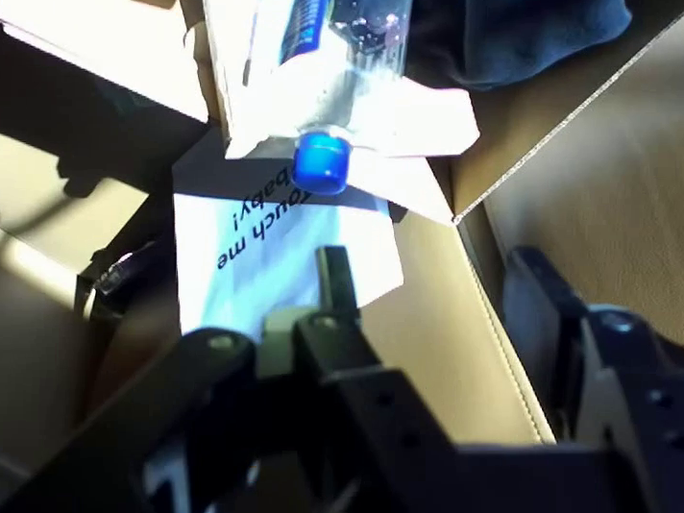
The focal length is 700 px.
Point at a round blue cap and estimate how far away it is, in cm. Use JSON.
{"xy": [322, 152], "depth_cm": 35.7}
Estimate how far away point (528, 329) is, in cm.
15.2
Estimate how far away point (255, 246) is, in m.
0.605
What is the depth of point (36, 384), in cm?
85.6
